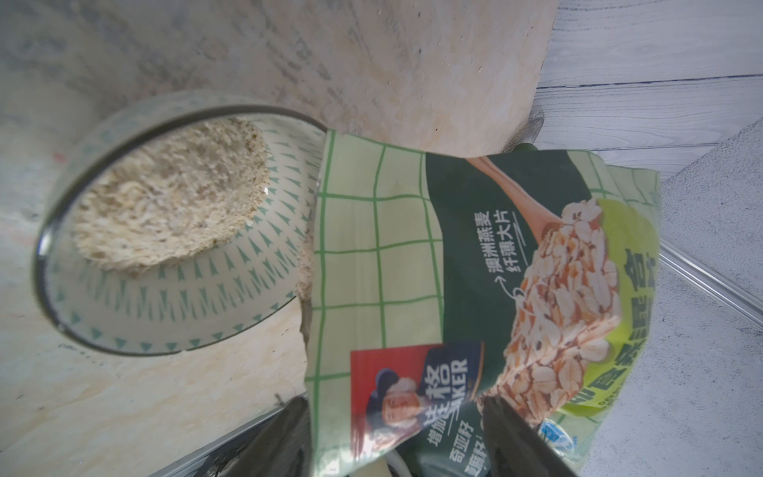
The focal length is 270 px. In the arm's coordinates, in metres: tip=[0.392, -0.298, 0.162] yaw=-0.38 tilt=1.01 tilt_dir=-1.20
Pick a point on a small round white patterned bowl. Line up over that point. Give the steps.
Small round white patterned bowl: pixel (176, 309)
Spot straight below the gripper: (228, 222)
Error right in the picture ≈ -0.046 m
Error up in the picture ≈ -0.028 m
Picture right, in the arm's axes = (cos(yaw), sin(yaw)) = (cos(-0.38), sin(-0.38)) = (0.929, -0.371)
Picture up, in the arm's axes = (-sin(yaw), cos(yaw)) = (0.371, 0.929)
Move = error right × picture right + error up × picture up = -0.046 × (0.929, -0.371) + (-0.028) × (0.371, 0.929) = (-0.053, -0.009) m
New position = tip + move = (0.392, -0.298) + (-0.053, -0.009) = (0.339, -0.307) m
Length of the move = √((-0.053)² + (-0.009)²) = 0.054 m
Lined up already (within 0.02 m)? 0.054 ≥ 0.02, so no
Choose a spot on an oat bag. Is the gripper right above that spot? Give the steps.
Oat bag: pixel (486, 275)
Spot straight below the gripper: (228, 222)
Error right in the picture ≈ 0.054 m
Error up in the picture ≈ 0.012 m (measured in the arm's xy plane; from this camera angle, the point appears below the landing spot)
Picture right, in the arm's axes = (cos(yaw), sin(yaw)) = (cos(-0.38), sin(-0.38)) = (0.929, -0.371)
Picture up, in the arm's axes = (-sin(yaw), cos(yaw)) = (0.371, 0.929)
Move = error right × picture right + error up × picture up = 0.054 × (0.929, -0.371) + 0.012 × (0.371, 0.929) = (0.055, -0.009) m
New position = tip + move = (0.392, -0.298) + (0.055, -0.009) = (0.447, -0.307) m
Length of the move = √(0.055² + (-0.009)²) = 0.056 m
Lined up (within 0.02 m)? 0.056 ≥ 0.02, so no
